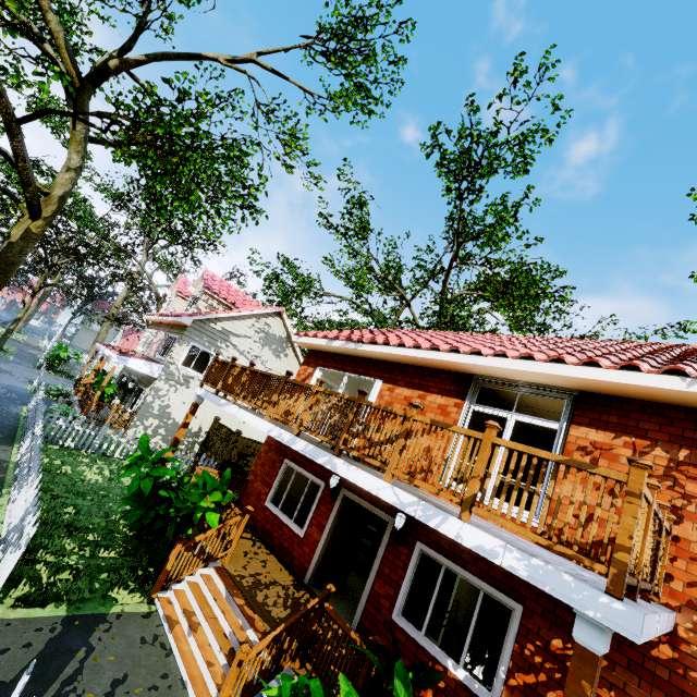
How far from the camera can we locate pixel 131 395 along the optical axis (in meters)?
18.3

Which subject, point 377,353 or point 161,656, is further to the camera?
point 377,353

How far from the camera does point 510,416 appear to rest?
268 inches

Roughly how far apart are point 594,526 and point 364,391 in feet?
10.6

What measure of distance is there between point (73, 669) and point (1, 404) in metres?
14.2

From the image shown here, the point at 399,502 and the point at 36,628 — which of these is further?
the point at 36,628

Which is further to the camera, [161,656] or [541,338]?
[541,338]

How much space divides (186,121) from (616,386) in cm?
971

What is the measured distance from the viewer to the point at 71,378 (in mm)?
27250

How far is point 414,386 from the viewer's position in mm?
8656

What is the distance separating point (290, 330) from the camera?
2098 cm

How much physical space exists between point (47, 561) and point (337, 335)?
7.91 m

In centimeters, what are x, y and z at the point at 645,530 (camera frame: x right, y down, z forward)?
(281, 173, 330)

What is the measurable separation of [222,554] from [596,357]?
803 centimetres

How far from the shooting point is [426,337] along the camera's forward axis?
33.1 ft

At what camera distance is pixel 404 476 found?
435 cm

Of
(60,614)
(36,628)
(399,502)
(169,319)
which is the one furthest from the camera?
(169,319)

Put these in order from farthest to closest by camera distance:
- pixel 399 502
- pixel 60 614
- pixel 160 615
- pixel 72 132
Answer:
pixel 72 132 > pixel 160 615 > pixel 60 614 > pixel 399 502

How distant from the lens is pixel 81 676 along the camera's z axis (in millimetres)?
4539

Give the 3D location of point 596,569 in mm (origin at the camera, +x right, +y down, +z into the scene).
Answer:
(2005, 1785, 2820)

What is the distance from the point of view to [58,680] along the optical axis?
4.39 metres

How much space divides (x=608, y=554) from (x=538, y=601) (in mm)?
1236

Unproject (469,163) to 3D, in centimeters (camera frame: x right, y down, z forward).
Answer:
(458, -696, 1313)
